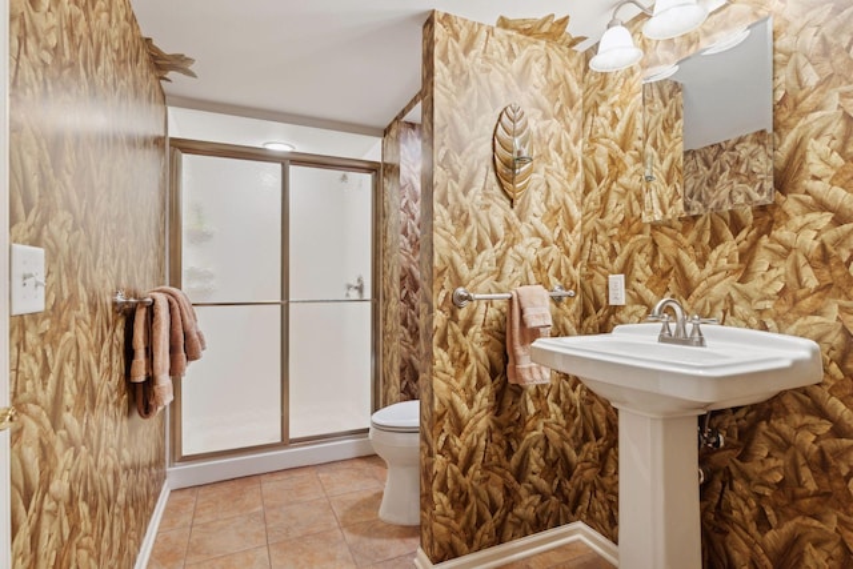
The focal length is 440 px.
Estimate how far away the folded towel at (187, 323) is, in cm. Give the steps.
Endpoints: (164, 285), (199, 359)
True size ~ 34.0 cm
Size in the image = sqrt((199 - 164)**2 + (359 - 285)**2) = 82 px
Distance from the camera = focal length * true size / size in the image = 440 * 34.0 / 82 = 182.4 cm
